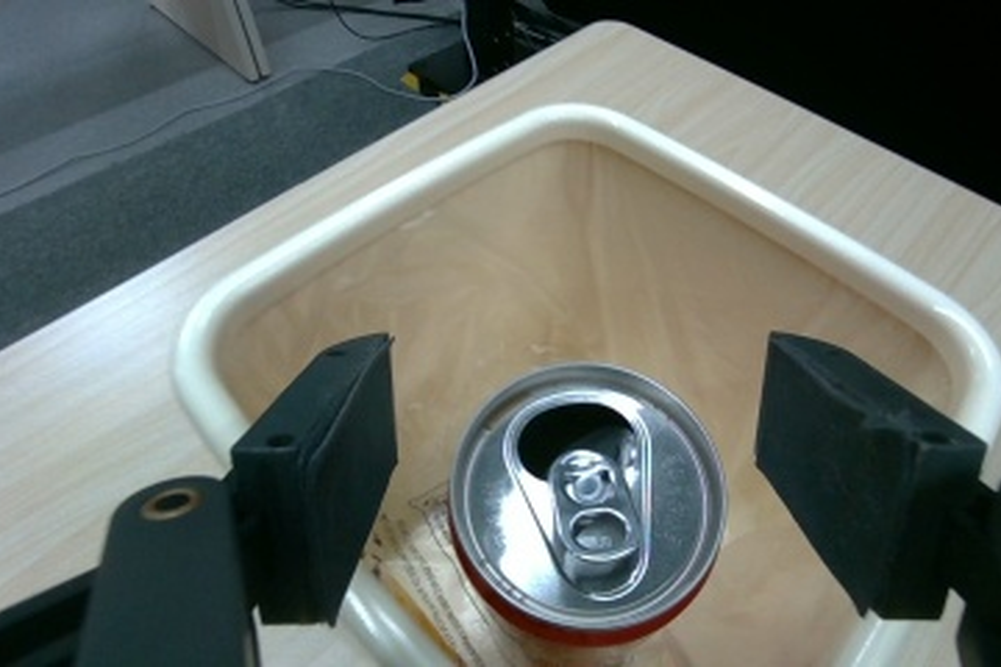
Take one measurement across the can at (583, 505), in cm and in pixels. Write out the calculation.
Physical size ≈ 4.7 cm
Endpoints: (492, 398), (678, 616)
Apparent size = √((678 - 492)² + (616 - 398)²) = 287 px
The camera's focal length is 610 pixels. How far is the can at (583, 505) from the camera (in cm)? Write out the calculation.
Distance = focal length · physical size / apparent size = 610 · 4.7 / 287 = 10.0 cm
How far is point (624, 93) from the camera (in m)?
0.46
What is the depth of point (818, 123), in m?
0.45
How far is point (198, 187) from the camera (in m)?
1.30
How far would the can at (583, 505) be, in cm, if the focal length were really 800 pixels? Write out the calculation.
Distance = focal length · physical size / apparent size = 800 · 4.7 / 287 = 13.1 cm
